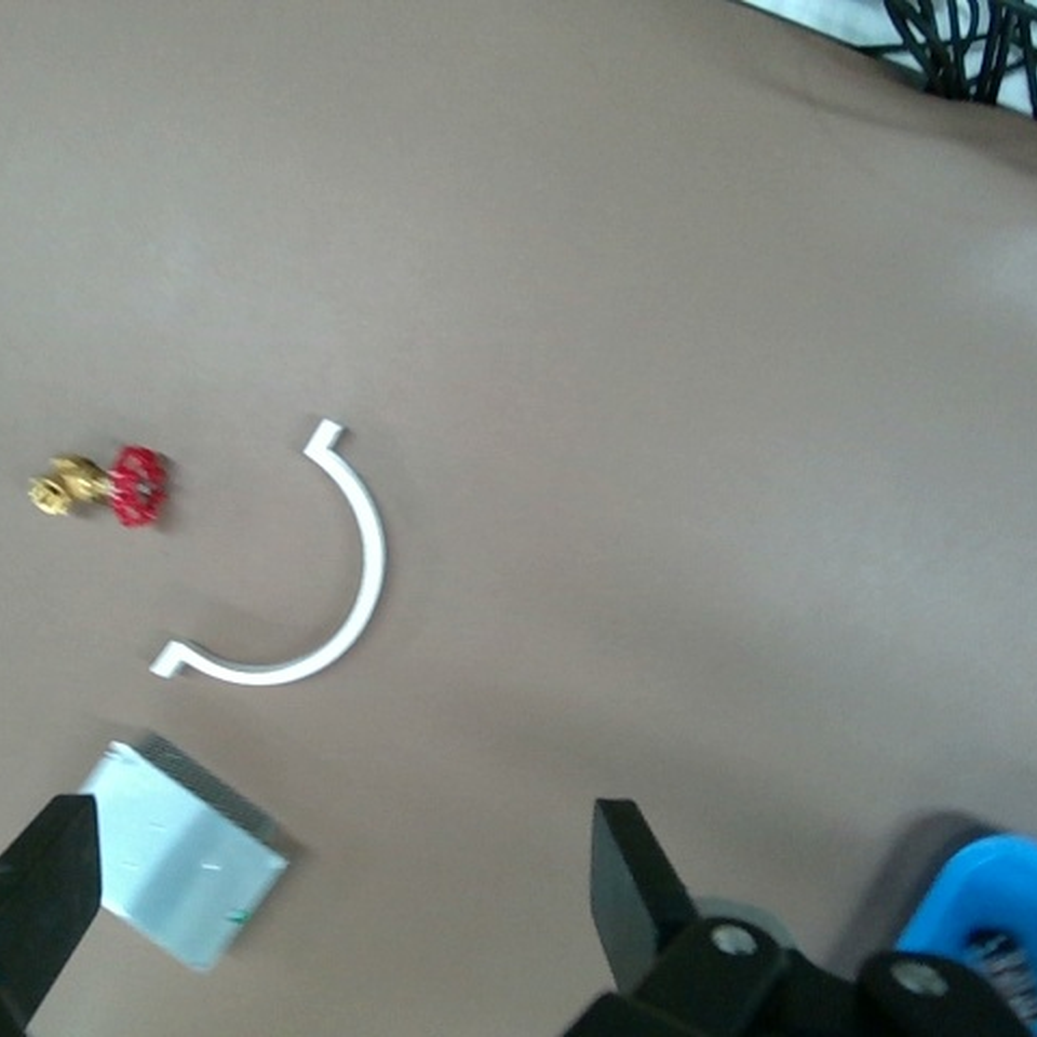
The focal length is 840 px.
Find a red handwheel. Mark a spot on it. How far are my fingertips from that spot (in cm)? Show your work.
Where the fingertips would meet: pixel (345, 844), depth: about 16.4 cm
Red handwheel: pixel (139, 474), depth: about 51.4 cm
Ahead = object depth - fingertip depth = 51.4 - 16.4 = 35.0 cm
Right of the fingertips: about -14.9 cm
Down from the fingertips: about -9.5 cm
Total distance = sqrt(ahead^2 + right^2 + down^2) = sqrt(35.0^2 + (-14.9)^2 + (-9.5)^2) = 39.2 cm
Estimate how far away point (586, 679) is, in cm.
53.9
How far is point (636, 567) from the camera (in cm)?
53.0
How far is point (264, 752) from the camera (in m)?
0.560
